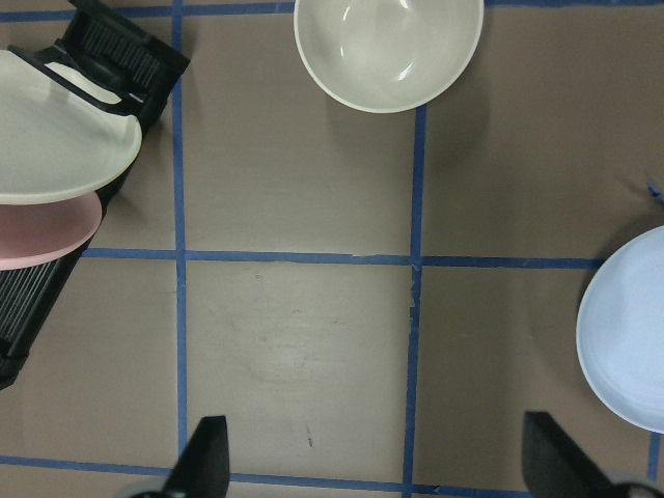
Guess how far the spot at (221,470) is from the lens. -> 5.4 inches.
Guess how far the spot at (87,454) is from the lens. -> 21.0 inches.
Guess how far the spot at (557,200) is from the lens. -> 18.0 inches.
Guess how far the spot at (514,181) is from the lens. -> 18.0 inches.
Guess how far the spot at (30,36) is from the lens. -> 19.1 inches.
